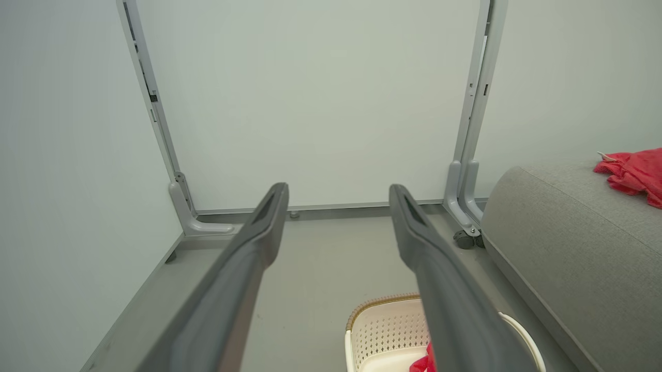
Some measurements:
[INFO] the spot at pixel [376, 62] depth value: 0.748 m
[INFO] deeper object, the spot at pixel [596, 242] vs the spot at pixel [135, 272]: The spot at pixel [135, 272]
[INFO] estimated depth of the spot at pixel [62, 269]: 0.420 m
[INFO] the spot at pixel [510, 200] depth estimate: 0.620 m
